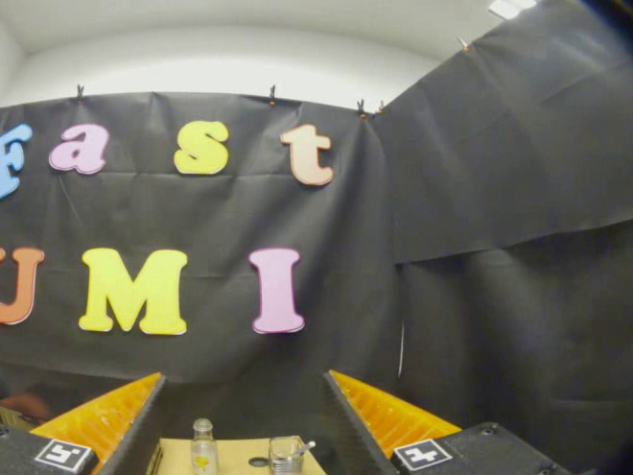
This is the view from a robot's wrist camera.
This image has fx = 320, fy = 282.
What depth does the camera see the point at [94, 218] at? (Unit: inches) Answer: approximately 32.1 in
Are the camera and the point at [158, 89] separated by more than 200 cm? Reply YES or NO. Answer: NO
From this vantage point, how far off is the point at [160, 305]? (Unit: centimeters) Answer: approximately 84.9 cm
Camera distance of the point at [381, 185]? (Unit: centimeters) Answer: approximately 122.8 cm
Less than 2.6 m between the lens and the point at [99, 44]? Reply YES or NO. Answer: YES
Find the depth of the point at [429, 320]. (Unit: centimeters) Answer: approximately 96.4 cm
